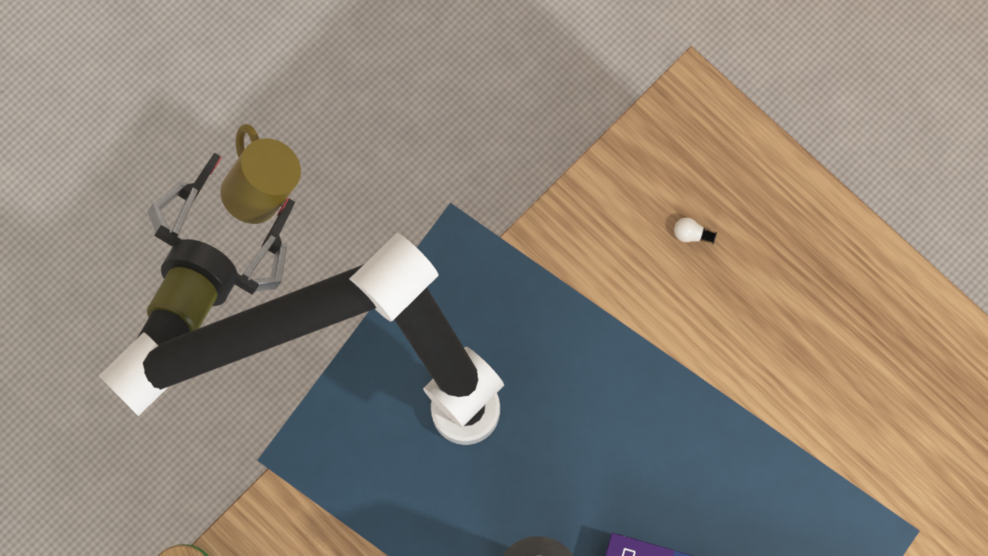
End to end, the mug spans about 0.3 feet.
The estimated width of the mug is 0.2 feet.
The distance from the camera to the mug is 8.4 feet.
The 3D distance between the bulb near (692, 232) and the mug near (259, 177) comes to 1.7 feet.
